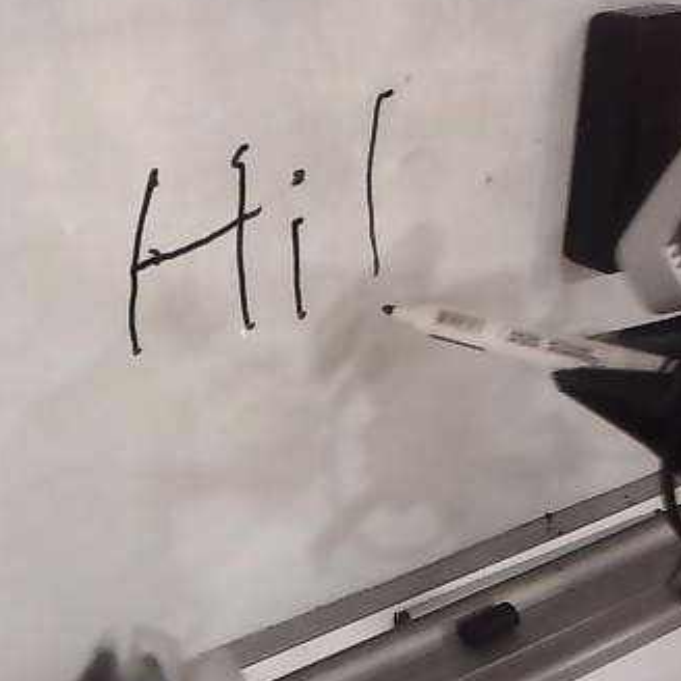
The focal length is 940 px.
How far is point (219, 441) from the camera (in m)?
0.43
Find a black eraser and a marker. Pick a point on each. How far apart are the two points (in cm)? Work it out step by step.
Black eraser: pixel (642, 50), depth: about 41.9 cm
Marker: pixel (439, 322), depth: about 40.8 cm
Gap in the image plane: about 15.2 cm
Depth gap = 41.9 - 40.8 = 1.1 cm
Total distance = sqrt(gap in the image plane^2 + depth gap^2) = sqrt(15.2^2 + 1.1^2) = 15.2 cm
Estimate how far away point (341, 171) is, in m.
0.40
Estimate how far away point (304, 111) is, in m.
0.38
